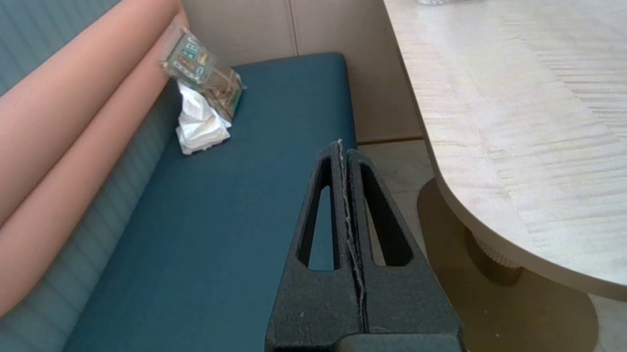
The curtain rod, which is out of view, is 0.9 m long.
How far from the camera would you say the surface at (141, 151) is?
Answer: 97.8 cm
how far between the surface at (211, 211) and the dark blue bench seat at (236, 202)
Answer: 6.0 cm
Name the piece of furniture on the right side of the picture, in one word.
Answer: Table
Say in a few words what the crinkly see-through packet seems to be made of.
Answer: Clear plastic
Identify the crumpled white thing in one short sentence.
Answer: It looks like a crumpled tissue or paper napkin.
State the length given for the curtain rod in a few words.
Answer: 0.9 m
